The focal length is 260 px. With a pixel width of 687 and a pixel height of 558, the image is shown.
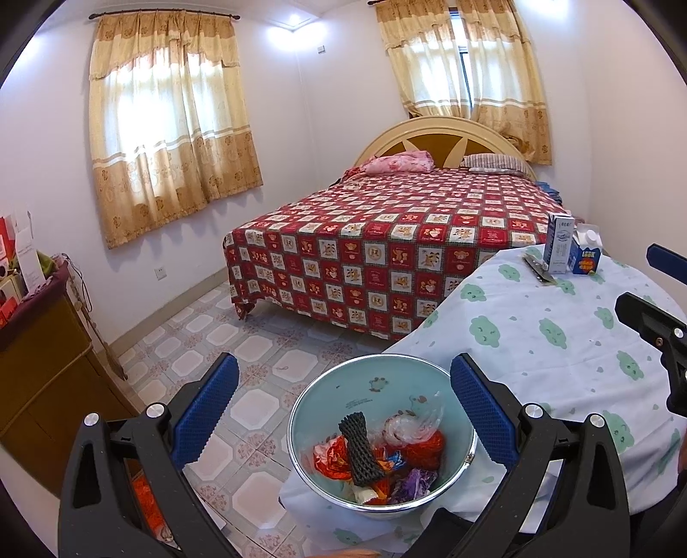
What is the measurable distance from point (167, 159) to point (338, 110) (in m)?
1.998

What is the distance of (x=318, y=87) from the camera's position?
2.540 meters

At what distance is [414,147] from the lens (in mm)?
2401

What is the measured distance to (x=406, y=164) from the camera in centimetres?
212.9

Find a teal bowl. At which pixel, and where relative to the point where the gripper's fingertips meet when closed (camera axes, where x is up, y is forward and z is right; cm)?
[365,386], offset (-12.4, 25.1, 3.2)

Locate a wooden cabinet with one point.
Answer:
(39, 364)

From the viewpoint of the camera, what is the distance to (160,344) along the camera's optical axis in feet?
4.781

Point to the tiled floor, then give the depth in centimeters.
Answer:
[241, 343], 138.8 centimeters

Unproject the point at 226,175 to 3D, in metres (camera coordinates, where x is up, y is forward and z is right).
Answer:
(0.918, 1.986, -1.015)

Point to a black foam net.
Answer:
[358, 446]

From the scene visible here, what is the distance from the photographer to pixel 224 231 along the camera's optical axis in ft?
7.039

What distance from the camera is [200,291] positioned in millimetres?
2002

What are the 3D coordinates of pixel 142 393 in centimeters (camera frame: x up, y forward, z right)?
(-61.3, 104.9, -111.0)

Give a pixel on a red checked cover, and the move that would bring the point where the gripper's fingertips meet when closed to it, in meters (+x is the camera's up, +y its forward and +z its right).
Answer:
[408,240], offset (0.167, 0.684, 0.202)

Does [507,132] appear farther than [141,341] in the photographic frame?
Yes

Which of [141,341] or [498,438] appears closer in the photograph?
[498,438]

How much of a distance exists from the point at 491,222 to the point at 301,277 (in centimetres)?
80.2

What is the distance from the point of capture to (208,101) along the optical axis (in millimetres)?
1632

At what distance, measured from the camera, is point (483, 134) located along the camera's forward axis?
6.530 feet

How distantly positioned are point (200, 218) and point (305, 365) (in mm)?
1533

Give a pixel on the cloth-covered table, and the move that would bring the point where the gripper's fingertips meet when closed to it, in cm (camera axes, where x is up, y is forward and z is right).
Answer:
(536, 343), offset (-5.3, 17.1, 27.8)

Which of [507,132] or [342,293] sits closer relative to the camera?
[342,293]

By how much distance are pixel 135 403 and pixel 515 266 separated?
122.2 cm
